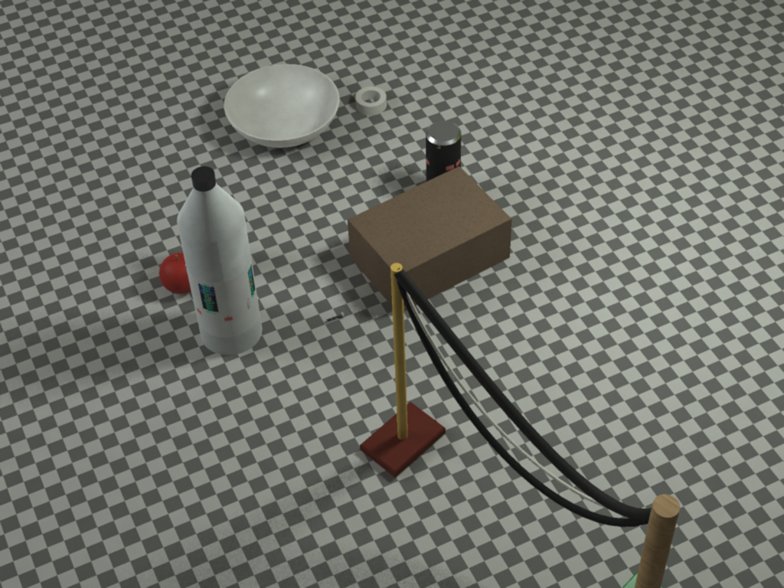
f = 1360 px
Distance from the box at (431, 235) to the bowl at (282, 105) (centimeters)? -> 46 cm
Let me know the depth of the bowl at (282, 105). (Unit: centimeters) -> 226 cm
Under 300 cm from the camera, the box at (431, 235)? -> yes
